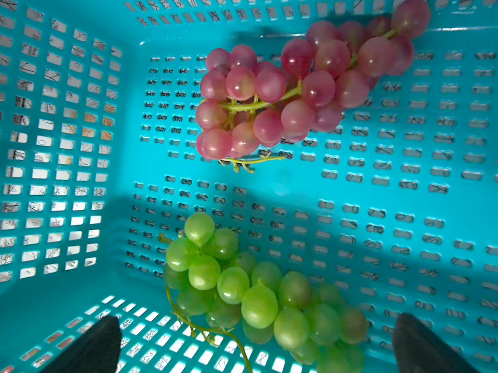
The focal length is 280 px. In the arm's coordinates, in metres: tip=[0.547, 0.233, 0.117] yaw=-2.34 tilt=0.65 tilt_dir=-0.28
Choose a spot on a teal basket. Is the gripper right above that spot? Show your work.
Teal basket: at (467, 208)
Going straight down, the gripper lands at: (300, 273)
Gap right in the image ≈ 0.093 m
Gap up in the image ≈ 0.038 m
Image right, in the arm's axes = (cos(yaw), sin(yaw)) = (cos(-2.34), sin(-2.34)) = (-0.696, -0.718)
Image up, in the arm's axes = (-sin(yaw), cos(yaw)) = (0.718, -0.696)
Move = gap right × image right + gap up × image up = 0.093 × (-0.696, -0.718) + 0.038 × (0.718, -0.696) = (-0.037, -0.093) m
New position = tip + move = (0.547, 0.233) + (-0.037, -0.093) = (0.510, 0.140) m
Distance to move = √((-0.037)² + (-0.093)²) = 0.100 m
Lined up (within 0.02 m)? 0.100 ≥ 0.02, so no
